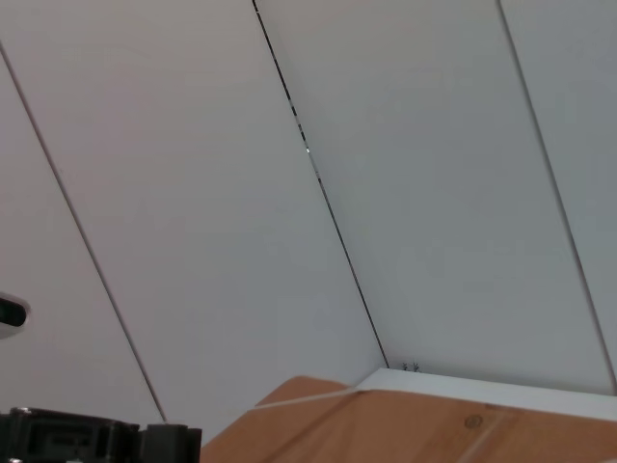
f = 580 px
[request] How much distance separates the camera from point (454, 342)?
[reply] approx. 950 millimeters
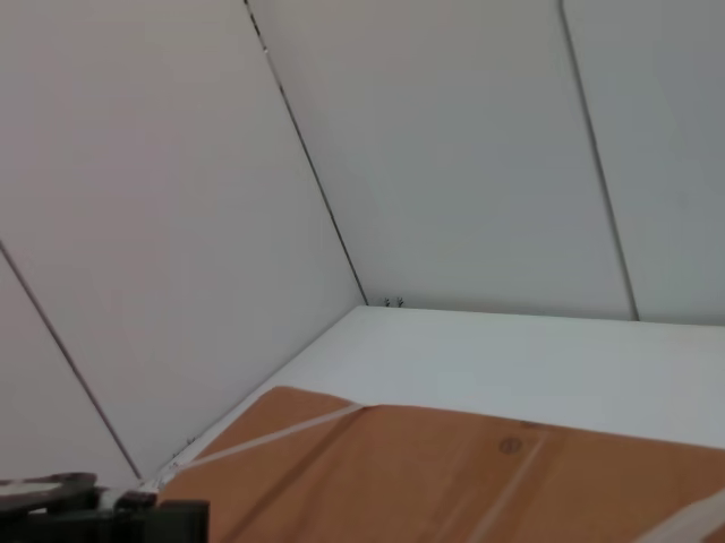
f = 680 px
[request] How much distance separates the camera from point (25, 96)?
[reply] approx. 737 millimeters
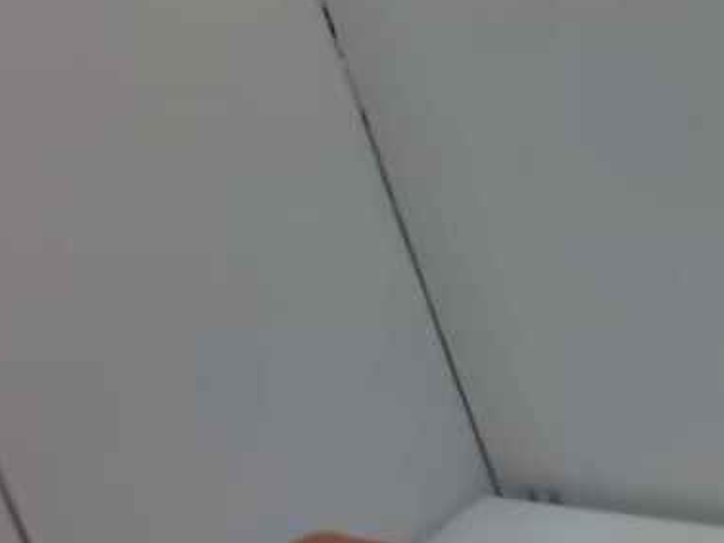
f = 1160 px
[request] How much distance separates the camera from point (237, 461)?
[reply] approx. 961 millimeters
